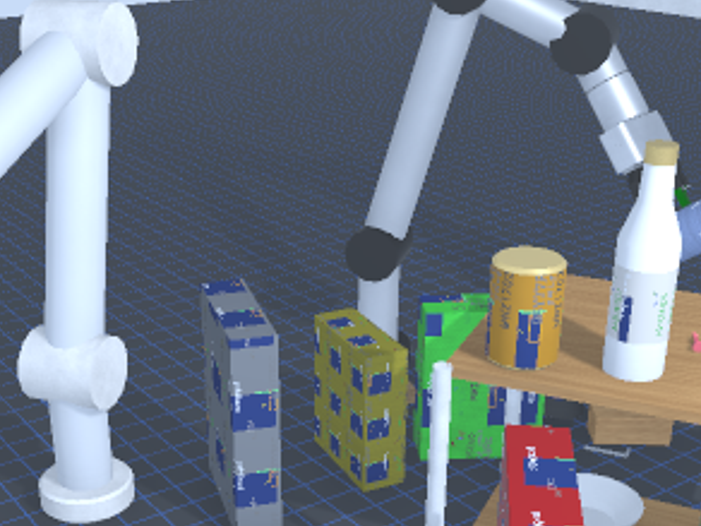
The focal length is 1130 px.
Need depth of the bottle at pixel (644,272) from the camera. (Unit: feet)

3.6

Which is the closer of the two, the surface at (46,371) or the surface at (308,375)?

surface at (46,371)

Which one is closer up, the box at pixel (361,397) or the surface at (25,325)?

box at pixel (361,397)

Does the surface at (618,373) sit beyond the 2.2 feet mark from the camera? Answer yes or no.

yes

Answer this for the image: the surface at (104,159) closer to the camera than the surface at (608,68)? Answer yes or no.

yes

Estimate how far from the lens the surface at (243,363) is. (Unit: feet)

4.2

